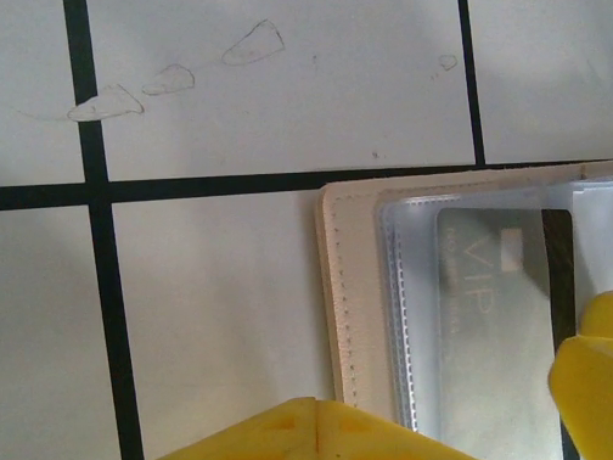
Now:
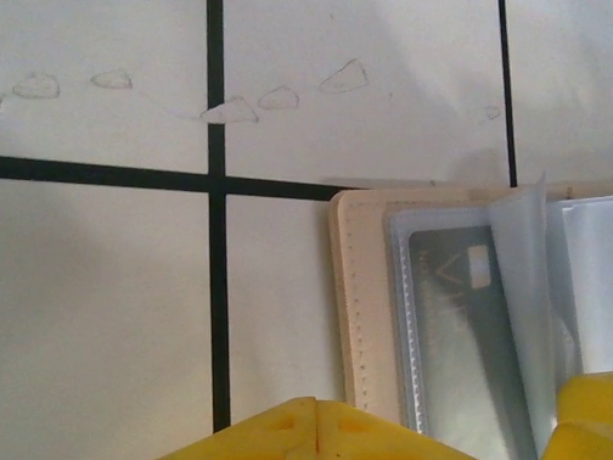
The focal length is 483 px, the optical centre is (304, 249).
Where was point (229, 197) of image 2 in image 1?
[115, 206]
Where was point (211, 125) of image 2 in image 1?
[82, 124]
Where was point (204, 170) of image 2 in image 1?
[80, 179]
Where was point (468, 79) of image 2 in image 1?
[415, 26]
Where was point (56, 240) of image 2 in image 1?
out of view
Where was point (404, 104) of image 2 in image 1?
[333, 66]
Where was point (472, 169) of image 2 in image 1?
[426, 133]
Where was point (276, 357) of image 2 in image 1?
[195, 379]
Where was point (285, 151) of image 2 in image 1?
[183, 142]
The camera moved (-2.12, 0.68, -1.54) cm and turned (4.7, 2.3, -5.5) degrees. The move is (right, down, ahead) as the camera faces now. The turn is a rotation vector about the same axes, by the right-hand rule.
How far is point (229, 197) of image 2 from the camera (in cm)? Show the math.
Match in image 1: (115, 206)
Lens distortion: small
Without the rotation = (115, 206) rotated by (-4.7, -2.3, 5.5) degrees = (97, 226)
Disparity in x = 97 − 229 = -132 px
Pixels from centre = 97 − 304 = -207 px
Depth = (focal length × move right − pixels from centre × move ahead) ÷ disparity = (483 × (-2.12) − (-207) × (-1.54)) ÷ (-132) = (-1023.96 − 318.78) ÷ (-132) = -1342.74 ÷ (-132) = 10.2 cm
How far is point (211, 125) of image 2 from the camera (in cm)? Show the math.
Match in image 1: (82, 124)
Lens distortion: small
Without the rotation = (82, 124) rotated by (-4.7, -2.3, 5.5) degrees = (74, 142)
Disparity in x = 74 − 211 = -137 px
Pixels from centre = 74 − 304 = -230 px
Depth = (focal length × move right − pixels from centre × move ahead) ÷ disparity = (483 × (-2.12) − (-230) × (-1.54)) ÷ (-137) = (-1023.96 − 354.2) ÷ (-137) = -1378.16 ÷ (-137) = 10.1 cm
